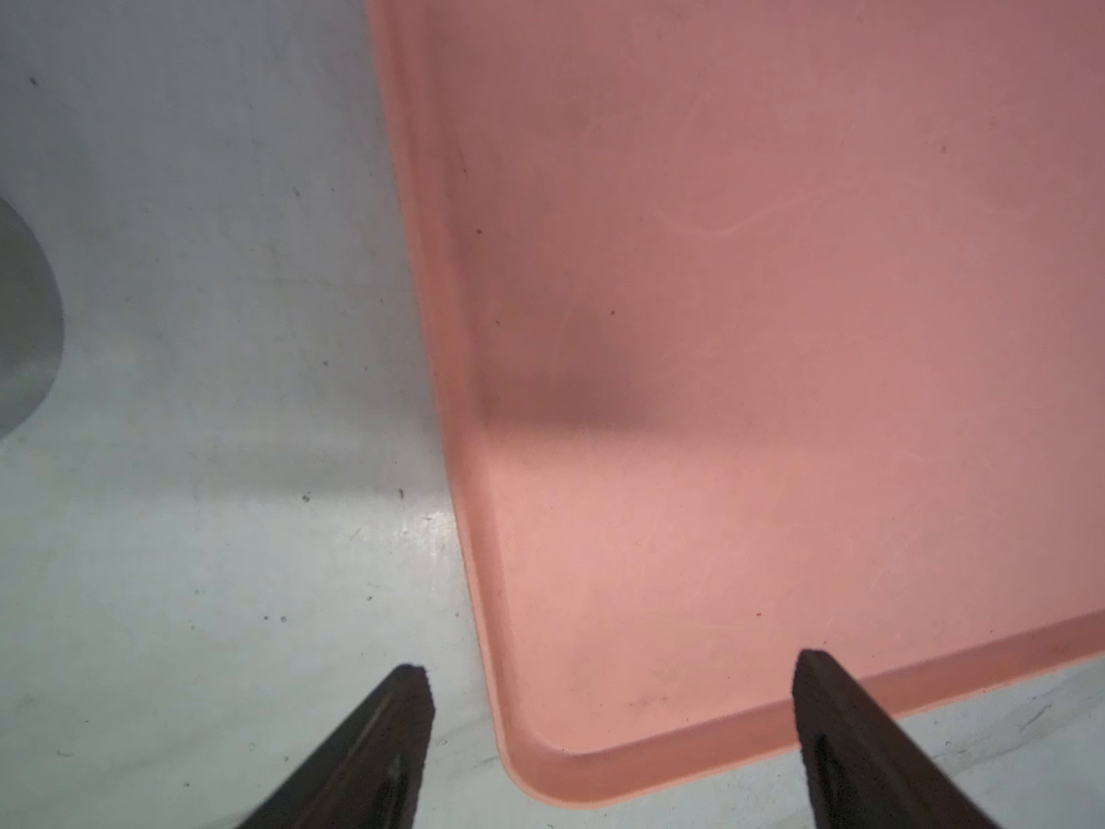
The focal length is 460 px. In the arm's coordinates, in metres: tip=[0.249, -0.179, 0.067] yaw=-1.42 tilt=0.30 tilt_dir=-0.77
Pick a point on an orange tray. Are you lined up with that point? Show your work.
Orange tray: pixel (823, 257)
Going straight down, the gripper lands at: (538, 540)
Gap right in the picture ≈ 0.085 m
Gap up in the picture ≈ 0.077 m
Picture right, in the arm's axes = (cos(yaw), sin(yaw)) = (cos(-1.42), sin(-1.42)) = (0.150, -0.989)
Picture up, in the arm's axes = (-sin(yaw), cos(yaw)) = (0.989, 0.150)
Move = gap right · picture right + gap up · picture up = 0.085 · (0.150, -0.989) + 0.077 · (0.989, 0.150) = (0.089, -0.073) m
New position = tip + move = (0.249, -0.179) + (0.089, -0.073) = (0.338, -0.252) m
Length of the move = √(0.089² + (-0.073)²) = 0.115 m
Lined up (within 0.02 m)? 0.115 ≥ 0.02, so no
